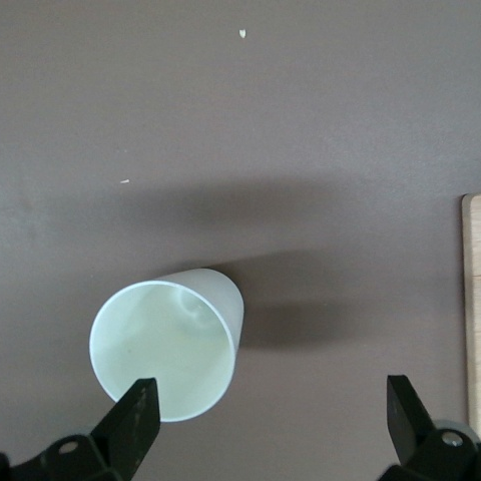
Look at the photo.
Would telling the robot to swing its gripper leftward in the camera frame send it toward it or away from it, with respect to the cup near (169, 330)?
toward it
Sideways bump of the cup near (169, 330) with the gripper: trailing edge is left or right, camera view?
right
